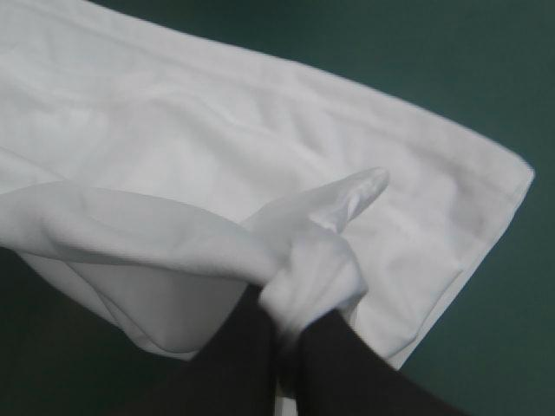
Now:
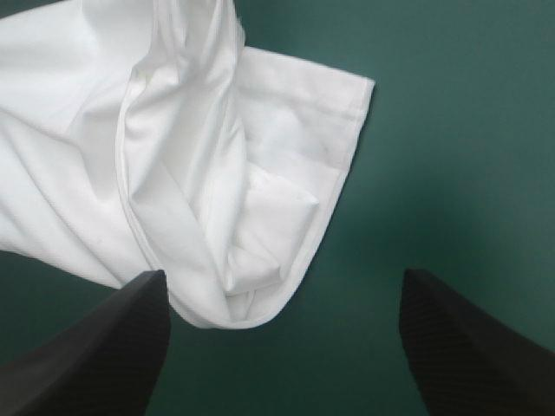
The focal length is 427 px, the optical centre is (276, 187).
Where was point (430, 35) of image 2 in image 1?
out of view
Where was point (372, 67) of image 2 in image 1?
[540, 164]
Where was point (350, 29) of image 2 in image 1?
[526, 127]
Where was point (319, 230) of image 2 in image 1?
[457, 294]
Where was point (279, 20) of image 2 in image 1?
[460, 98]
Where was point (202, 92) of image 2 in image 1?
[367, 134]
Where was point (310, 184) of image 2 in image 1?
[458, 248]
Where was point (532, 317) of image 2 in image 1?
out of view
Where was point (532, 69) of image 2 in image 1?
out of view
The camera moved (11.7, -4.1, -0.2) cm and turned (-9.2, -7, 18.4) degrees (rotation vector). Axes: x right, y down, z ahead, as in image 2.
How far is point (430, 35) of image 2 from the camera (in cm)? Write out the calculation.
Same point in image 1: out of view, so can't triangulate
Depth by eye ≈ 22.1 cm
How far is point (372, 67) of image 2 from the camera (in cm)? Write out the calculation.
Same point in image 1: (540, 164)
Lens distortion: small
Without the rotation = (540, 164) rotated by (9.2, 7, -18.4) degrees = (594, -13)
Shift in x = 594 - 372 = 222 px
Pixels from centre = 594 - 276 = 318 px
Depth = (focal length * move right - pixels from centre * move ahead) / shift = (427 * 11.7 - 318 * (-0.2)) / 222 = (4995.9 - (-63.6)) / 222 = 5059.5 / 222 = 22.8 cm
